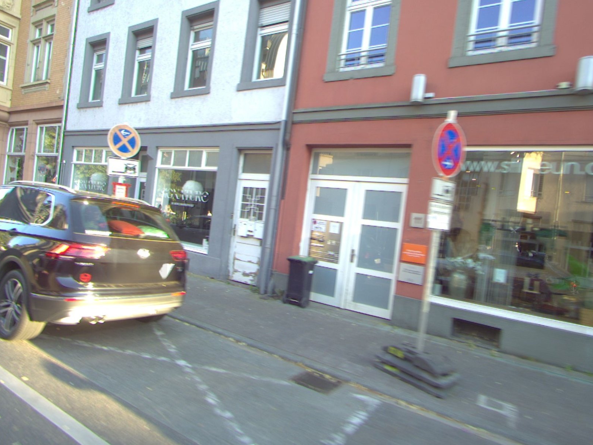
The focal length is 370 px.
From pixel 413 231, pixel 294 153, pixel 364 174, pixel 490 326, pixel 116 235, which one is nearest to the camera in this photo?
pixel 116 235

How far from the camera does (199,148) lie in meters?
9.24

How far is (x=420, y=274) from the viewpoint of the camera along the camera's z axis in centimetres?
609

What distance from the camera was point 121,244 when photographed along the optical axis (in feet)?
13.2

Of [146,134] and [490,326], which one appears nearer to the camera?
[490,326]

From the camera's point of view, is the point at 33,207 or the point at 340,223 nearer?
the point at 33,207

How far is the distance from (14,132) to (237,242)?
1276 cm

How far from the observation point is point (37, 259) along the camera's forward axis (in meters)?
3.69

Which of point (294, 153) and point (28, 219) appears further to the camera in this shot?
point (294, 153)

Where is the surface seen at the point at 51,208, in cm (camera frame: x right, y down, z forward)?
(-260, -14, 396)

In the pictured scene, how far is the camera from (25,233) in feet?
12.9

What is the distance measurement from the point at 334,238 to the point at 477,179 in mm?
3869

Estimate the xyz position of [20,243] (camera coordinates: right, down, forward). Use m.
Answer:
(-2.88, 0.21, 3.90)

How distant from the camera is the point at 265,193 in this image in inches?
362

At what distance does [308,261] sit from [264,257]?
125 centimetres

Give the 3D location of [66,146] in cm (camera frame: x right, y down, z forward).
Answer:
(-778, -248, 1270)

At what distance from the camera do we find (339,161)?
7410 millimetres

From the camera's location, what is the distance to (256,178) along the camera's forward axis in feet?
27.5

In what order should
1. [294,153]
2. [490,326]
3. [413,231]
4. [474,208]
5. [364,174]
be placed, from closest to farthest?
1. [490,326]
2. [413,231]
3. [364,174]
4. [294,153]
5. [474,208]

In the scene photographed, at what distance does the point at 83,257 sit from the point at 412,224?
15.9 ft

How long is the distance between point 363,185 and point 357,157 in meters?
0.54

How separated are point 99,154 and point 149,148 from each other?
8.89 feet

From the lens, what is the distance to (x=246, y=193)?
9.01 meters
